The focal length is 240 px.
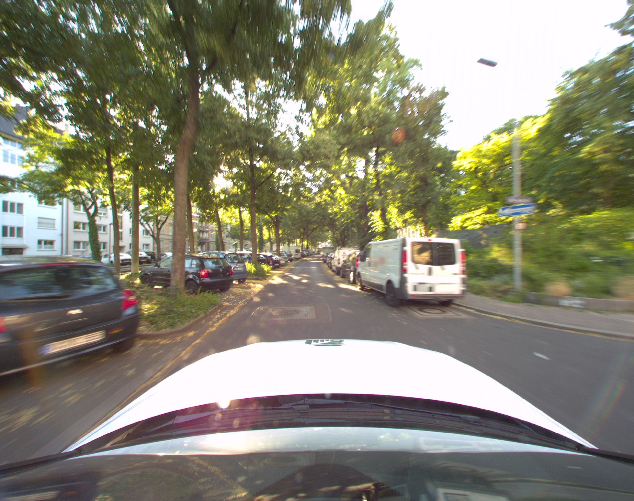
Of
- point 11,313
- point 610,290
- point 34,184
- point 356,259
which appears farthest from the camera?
point 34,184

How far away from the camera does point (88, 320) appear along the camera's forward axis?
3071mm

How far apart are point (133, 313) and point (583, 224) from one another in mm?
16336

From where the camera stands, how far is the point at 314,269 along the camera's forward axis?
72.2 feet

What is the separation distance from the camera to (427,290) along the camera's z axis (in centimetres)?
619

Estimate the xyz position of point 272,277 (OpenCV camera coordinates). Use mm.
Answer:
(-3261, 1852, 15889)

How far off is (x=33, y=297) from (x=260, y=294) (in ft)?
21.9

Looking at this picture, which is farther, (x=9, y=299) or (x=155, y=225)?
(x=155, y=225)

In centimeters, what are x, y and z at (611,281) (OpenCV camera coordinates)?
(763, 85, 623)

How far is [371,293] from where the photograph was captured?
30.2ft

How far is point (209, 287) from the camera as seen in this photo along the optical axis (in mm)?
8253

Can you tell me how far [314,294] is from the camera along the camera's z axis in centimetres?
907

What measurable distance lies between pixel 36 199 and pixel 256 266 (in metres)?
23.7

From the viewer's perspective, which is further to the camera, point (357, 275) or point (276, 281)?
point (276, 281)

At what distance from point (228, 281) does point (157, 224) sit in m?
28.4

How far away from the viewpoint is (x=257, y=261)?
15.0 m

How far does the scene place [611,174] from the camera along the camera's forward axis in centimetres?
1068

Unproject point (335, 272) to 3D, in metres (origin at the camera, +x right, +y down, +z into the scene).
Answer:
(1.09, 1.84, 18.59)

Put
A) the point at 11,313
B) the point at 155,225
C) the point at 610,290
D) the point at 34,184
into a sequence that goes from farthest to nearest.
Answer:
the point at 155,225 → the point at 34,184 → the point at 610,290 → the point at 11,313

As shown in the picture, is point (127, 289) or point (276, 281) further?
point (276, 281)

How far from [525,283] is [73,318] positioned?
998 centimetres

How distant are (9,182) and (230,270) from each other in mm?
6134

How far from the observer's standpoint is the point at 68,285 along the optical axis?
3755 millimetres
